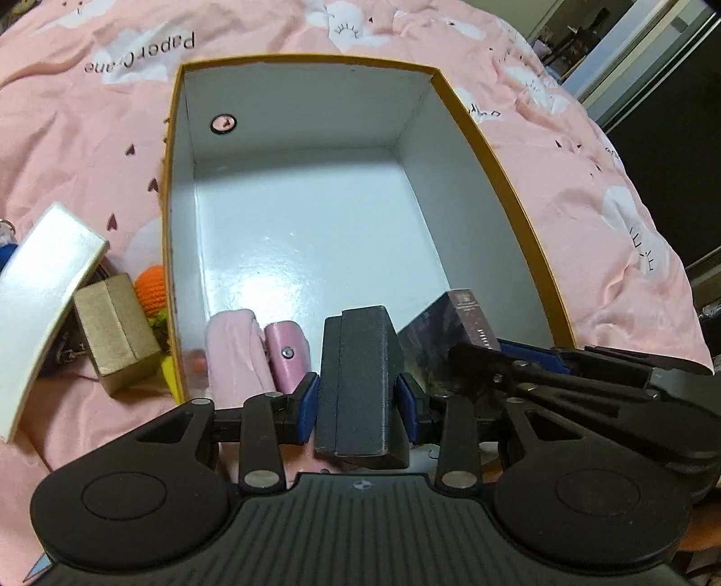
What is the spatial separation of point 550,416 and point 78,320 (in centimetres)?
23.9

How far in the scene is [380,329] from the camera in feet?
0.49

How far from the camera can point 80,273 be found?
15.7 centimetres

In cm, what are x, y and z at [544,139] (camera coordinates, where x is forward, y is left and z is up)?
(38.6, -25.7, 23.0)

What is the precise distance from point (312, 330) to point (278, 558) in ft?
0.71

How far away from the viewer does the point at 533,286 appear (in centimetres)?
20.9

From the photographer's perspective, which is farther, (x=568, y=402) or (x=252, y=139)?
(x=252, y=139)

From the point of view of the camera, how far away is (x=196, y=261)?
0.744 feet

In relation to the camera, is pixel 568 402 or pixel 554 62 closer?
pixel 568 402

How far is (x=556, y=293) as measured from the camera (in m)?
0.19

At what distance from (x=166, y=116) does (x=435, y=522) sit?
40.2 cm

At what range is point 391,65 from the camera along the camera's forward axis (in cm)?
23.2

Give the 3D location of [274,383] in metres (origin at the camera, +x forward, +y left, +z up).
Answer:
(0.168, 0.046, -0.042)

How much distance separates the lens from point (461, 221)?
0.886ft

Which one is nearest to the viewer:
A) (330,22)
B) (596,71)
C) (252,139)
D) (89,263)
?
(89,263)

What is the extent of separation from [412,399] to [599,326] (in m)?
0.21

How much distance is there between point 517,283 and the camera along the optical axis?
8.77 inches

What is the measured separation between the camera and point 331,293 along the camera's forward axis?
0.27 metres

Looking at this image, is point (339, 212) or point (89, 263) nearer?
point (89, 263)

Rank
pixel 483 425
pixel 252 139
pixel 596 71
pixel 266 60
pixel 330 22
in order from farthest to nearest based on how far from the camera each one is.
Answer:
pixel 596 71
pixel 330 22
pixel 252 139
pixel 266 60
pixel 483 425

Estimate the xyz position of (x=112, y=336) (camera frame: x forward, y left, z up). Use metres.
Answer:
(0.159, 0.147, -0.020)

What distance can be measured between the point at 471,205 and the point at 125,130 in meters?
0.34

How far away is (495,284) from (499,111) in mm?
449
